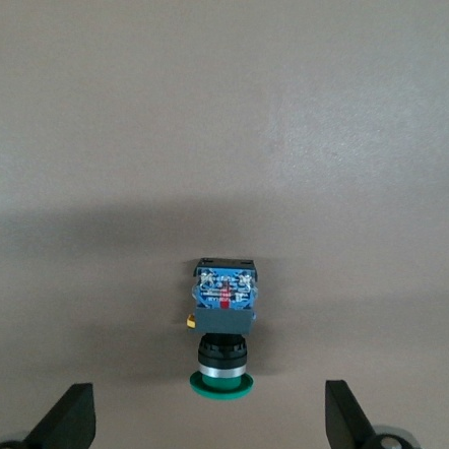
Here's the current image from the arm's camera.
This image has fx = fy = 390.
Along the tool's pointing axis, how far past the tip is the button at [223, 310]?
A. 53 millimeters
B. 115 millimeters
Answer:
A
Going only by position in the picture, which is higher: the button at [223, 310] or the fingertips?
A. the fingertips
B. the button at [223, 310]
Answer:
B
